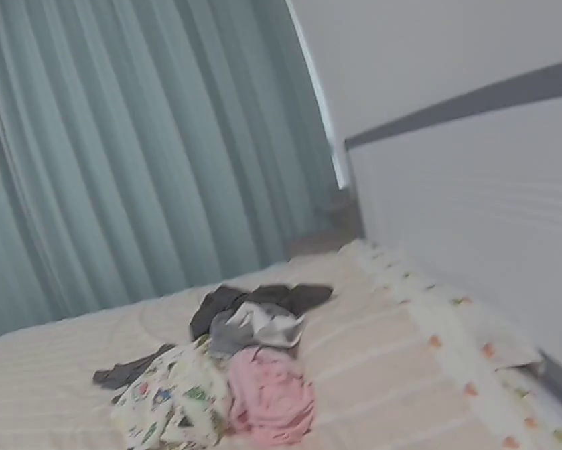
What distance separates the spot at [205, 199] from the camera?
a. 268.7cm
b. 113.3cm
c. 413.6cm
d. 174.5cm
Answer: d
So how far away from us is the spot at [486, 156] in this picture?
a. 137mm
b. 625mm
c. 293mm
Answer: b
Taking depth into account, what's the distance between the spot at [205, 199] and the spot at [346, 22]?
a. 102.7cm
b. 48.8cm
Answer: a
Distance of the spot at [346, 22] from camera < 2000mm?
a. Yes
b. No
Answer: a
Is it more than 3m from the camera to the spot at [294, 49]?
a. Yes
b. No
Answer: b
